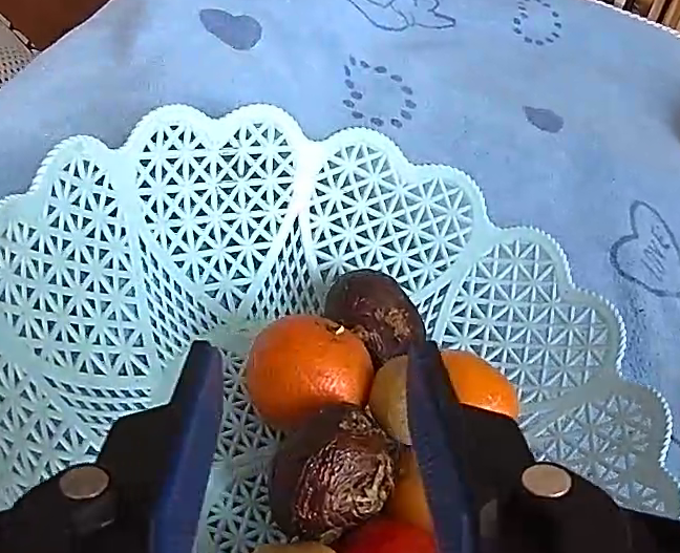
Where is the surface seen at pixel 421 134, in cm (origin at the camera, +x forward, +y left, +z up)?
(35.5, -4.6, 7.9)

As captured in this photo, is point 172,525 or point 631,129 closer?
point 172,525

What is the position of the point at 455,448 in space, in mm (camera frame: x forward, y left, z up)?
(89, -16, -25)

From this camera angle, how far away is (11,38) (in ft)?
3.266

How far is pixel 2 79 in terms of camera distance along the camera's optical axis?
0.903 meters

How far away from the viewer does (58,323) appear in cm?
16.9

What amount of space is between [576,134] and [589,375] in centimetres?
23.9

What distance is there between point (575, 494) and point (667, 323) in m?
0.267

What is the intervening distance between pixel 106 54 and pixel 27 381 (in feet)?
0.586

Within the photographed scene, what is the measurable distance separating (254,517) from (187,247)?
0.095 m

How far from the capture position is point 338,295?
0.732 ft

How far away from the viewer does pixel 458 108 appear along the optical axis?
0.388 metres

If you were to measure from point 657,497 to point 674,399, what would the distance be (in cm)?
10.7

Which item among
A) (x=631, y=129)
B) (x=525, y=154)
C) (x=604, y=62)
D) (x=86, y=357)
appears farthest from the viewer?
(x=604, y=62)

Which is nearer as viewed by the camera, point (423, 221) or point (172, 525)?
point (172, 525)

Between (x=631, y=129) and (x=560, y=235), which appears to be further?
(x=631, y=129)

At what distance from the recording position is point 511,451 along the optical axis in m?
0.088

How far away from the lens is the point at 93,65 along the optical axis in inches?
10.31

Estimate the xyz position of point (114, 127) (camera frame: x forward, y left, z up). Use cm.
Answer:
(23.8, 8.8, 5.7)

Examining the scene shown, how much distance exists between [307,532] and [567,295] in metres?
0.136

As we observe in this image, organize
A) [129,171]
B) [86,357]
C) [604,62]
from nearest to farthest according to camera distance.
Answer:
[86,357] < [129,171] < [604,62]

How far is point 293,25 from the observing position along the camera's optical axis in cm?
34.0

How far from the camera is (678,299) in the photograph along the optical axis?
32.2cm
